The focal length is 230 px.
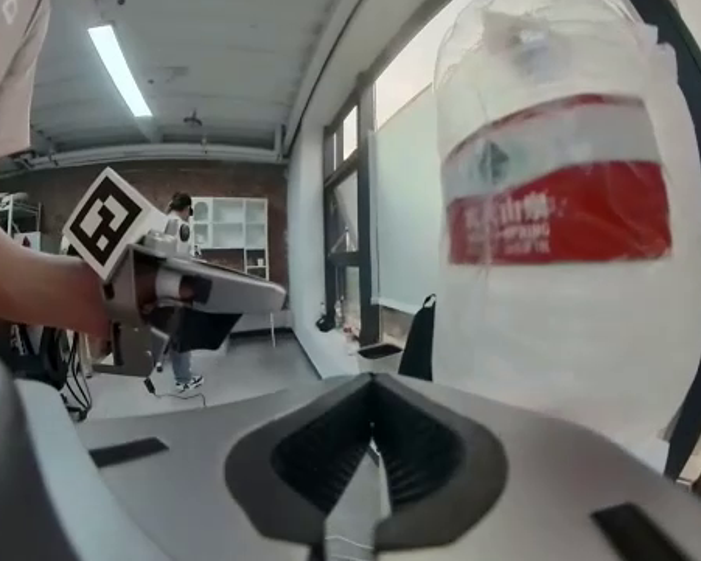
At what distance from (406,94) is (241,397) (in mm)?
2584

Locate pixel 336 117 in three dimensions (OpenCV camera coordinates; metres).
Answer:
(-0.191, -1.766, 2.199)

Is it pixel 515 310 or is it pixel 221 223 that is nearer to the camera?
pixel 515 310

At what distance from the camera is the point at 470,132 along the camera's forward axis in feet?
0.452

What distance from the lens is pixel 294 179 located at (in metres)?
2.745

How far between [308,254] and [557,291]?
2.461 m

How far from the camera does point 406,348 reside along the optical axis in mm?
999

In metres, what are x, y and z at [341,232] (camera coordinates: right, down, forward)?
(-0.101, -0.496, 2.381)

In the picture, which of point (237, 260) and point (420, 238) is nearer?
point (420, 238)

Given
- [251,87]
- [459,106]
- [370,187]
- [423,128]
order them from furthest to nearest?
[251,87] → [370,187] → [423,128] → [459,106]

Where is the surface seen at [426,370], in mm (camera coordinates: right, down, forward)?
(280, 346, 831)

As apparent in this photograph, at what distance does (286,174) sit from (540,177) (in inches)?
143.43

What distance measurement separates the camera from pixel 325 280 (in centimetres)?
255.6

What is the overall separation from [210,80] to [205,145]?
98.2cm

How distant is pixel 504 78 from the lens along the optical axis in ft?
0.335

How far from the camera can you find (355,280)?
84.94 inches

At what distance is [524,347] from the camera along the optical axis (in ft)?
0.382

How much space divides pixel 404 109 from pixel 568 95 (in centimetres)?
150.1

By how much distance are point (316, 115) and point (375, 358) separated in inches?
95.95

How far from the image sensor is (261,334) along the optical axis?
334.8 cm

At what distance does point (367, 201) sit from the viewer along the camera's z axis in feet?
5.333

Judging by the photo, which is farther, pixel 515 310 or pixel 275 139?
pixel 275 139

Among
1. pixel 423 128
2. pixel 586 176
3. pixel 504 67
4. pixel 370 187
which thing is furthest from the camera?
pixel 370 187
